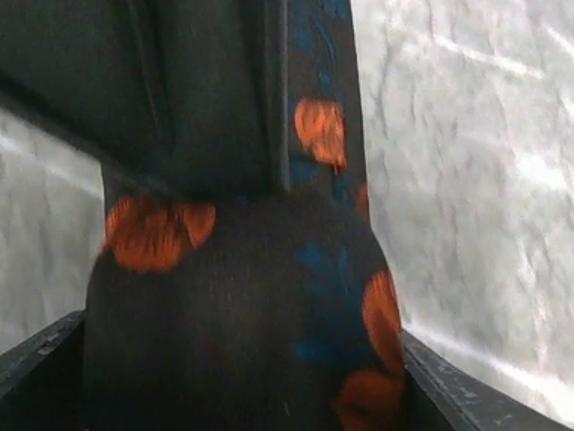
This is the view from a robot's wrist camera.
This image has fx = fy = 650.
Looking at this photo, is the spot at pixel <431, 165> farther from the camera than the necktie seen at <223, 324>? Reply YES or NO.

YES

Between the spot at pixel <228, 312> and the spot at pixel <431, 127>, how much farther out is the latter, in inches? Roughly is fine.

Approximately 2 inches

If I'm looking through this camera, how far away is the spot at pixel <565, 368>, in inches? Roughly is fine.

Approximately 6 inches

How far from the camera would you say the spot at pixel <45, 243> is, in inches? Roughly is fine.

Approximately 6 inches

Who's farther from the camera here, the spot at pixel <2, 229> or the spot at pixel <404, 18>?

The spot at pixel <404, 18>

